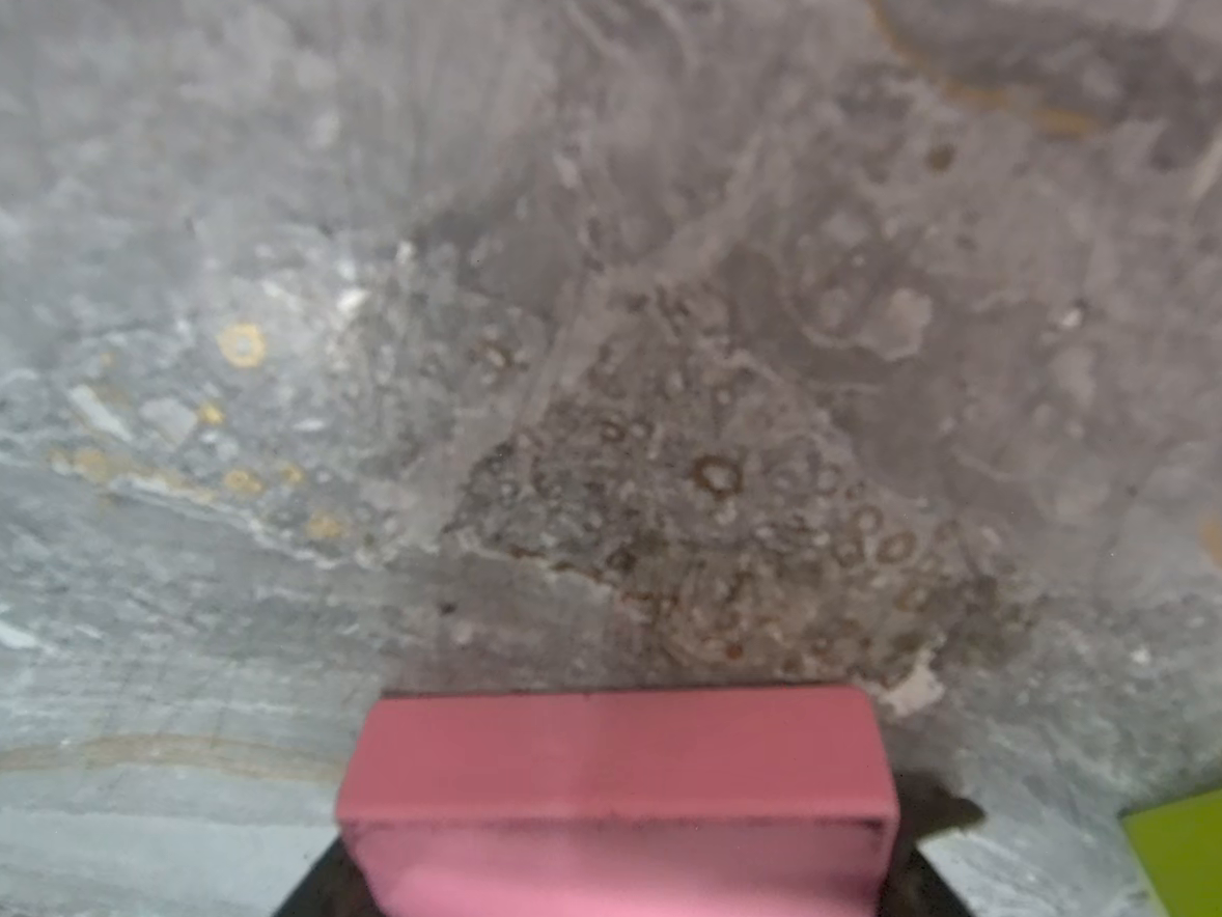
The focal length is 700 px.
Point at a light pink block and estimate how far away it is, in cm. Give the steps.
Pixel: (577, 814)
Edges: (341, 824), (896, 811)
Apparent span = √((896 − 341)² + (824 − 811)²) = 555 px
Actual span ≈ 5.8 cm
Depth = focal length × actual span ÷ apparent span = 700 × 5.8 ÷ 555 = 7.3 cm
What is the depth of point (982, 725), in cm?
8.5
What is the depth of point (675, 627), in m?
0.078
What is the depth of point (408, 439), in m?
0.066
